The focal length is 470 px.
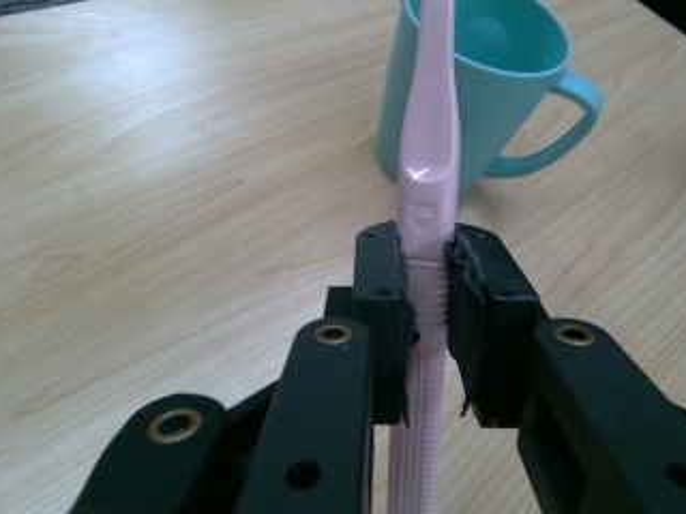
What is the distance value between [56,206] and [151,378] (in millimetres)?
106

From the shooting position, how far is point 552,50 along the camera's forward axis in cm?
24.0

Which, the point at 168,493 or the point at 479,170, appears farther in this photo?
the point at 479,170

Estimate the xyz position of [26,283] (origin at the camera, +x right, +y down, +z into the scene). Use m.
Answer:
(-0.143, 0.012, 0.221)

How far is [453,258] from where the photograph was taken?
0.093m

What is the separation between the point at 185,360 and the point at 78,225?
0.299ft

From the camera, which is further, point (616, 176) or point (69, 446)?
point (616, 176)

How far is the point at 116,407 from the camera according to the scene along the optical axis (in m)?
0.200

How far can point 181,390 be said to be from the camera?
0.209 metres

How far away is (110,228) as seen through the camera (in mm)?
243

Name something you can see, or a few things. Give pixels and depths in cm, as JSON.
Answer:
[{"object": "toothbrush", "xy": [427, 161], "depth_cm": 9.3}, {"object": "teal mug", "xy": [491, 82], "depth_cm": 20.7}]

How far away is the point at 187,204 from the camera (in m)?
0.258

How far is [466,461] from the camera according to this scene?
0.210 metres

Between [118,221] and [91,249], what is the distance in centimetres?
2.0

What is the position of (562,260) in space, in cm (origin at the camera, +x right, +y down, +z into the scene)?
(13.8, 0.2, 28.3)

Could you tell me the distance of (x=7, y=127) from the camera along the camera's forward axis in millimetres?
266

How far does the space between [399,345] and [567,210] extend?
0.273m

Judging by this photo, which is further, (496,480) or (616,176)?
(616,176)
